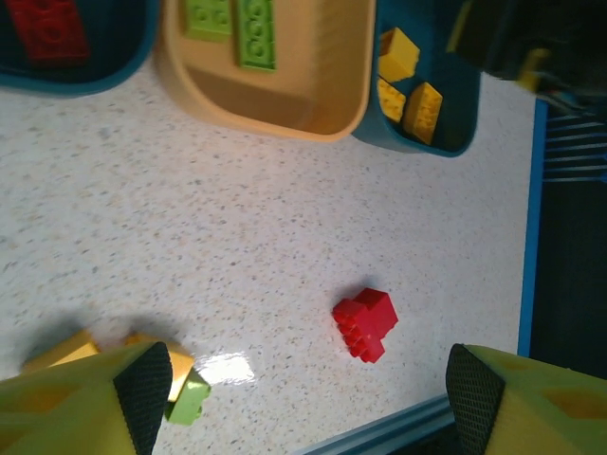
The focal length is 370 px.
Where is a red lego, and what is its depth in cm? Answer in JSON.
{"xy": [365, 323], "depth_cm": 36.6}
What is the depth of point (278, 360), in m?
0.346
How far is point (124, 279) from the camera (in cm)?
26.5
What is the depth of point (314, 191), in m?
0.360
